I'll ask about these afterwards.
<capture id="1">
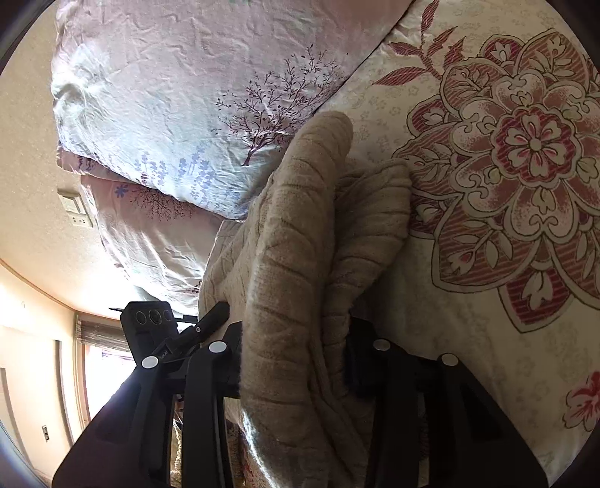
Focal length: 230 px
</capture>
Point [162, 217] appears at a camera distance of 314 mm.
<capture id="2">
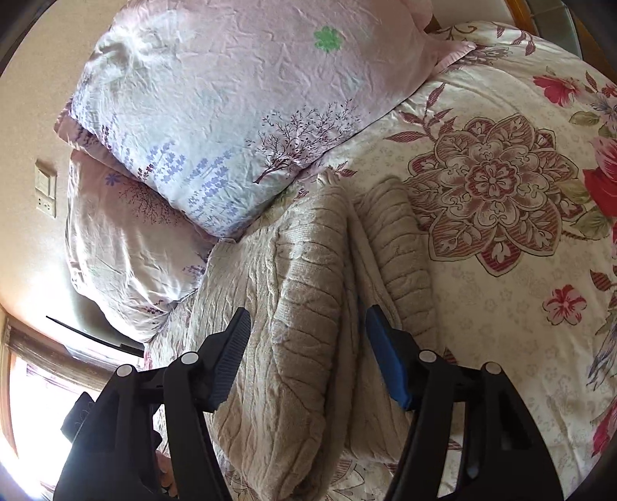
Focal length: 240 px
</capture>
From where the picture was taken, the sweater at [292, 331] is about 119 mm away.
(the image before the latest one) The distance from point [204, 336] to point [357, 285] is 168 mm.
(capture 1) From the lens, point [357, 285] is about 90 mm away.
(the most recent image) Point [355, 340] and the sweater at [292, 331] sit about 37 mm from each other.
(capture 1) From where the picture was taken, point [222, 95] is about 140 mm away.
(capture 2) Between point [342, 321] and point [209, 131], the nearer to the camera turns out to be point [342, 321].
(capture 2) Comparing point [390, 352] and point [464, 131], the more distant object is point [464, 131].
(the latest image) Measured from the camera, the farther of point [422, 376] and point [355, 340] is point [355, 340].
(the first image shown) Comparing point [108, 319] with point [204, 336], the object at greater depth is point [108, 319].
